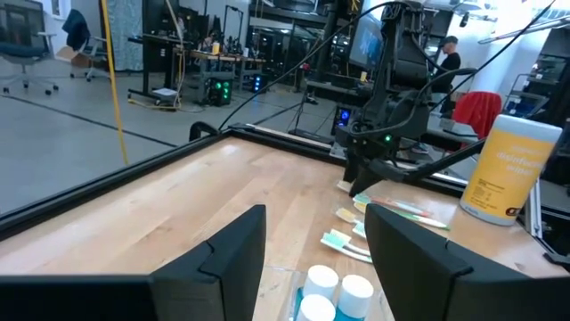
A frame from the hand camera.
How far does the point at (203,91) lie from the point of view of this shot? ~16.1 feet
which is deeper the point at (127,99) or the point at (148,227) the point at (127,99)
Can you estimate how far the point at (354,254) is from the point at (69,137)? ~10.5 feet
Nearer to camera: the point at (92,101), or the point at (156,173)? the point at (156,173)
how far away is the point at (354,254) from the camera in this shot ~1.3 feet
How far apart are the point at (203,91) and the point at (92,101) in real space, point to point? ~5.4 feet
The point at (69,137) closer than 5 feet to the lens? no
